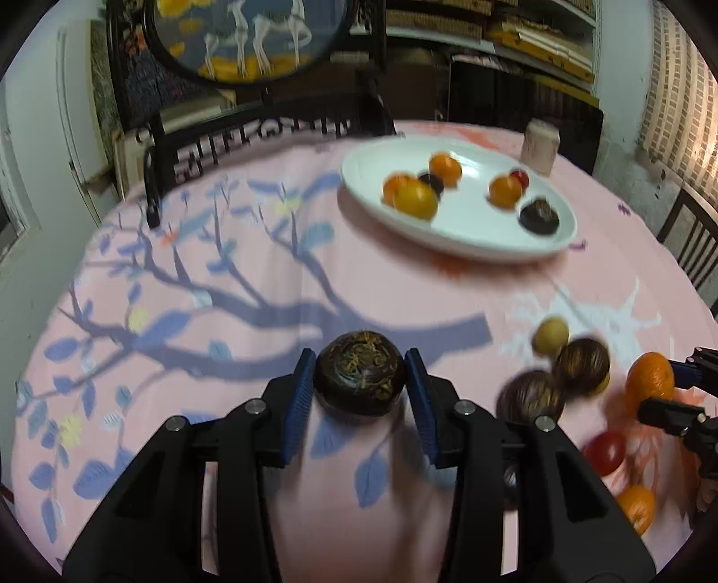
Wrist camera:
What depth does the camera see pixel column 168, row 409 at? In centimeters, please. Round it. -> 12
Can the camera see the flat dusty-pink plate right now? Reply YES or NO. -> NO
